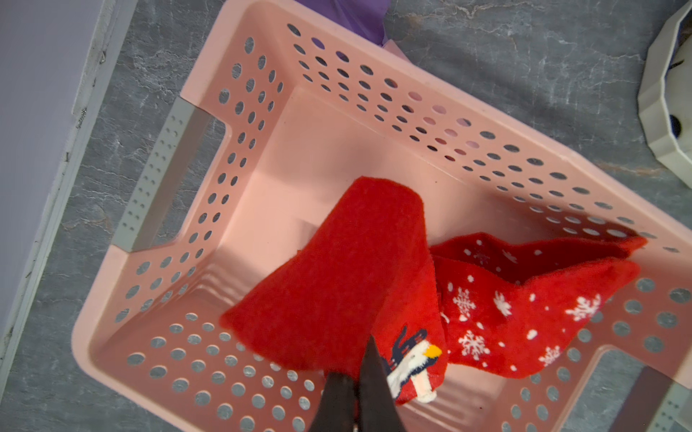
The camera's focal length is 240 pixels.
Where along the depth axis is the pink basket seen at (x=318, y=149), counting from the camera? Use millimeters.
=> 202 mm
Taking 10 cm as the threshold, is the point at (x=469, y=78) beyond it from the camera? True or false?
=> true
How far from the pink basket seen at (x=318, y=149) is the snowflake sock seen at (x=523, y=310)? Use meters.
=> 0.176 m
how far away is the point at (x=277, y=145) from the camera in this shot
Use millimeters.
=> 202 mm
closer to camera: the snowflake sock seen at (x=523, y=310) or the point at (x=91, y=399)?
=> the snowflake sock seen at (x=523, y=310)
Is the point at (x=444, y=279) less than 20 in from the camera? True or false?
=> true
